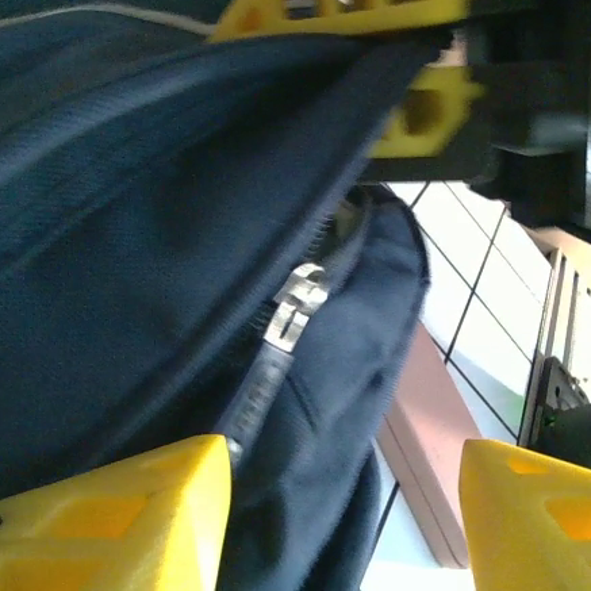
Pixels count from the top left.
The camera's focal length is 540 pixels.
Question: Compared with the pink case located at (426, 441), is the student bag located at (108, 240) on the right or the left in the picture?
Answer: Left

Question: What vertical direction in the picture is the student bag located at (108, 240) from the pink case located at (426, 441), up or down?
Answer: Up

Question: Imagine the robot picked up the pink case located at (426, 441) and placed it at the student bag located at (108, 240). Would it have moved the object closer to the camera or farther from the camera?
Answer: Closer

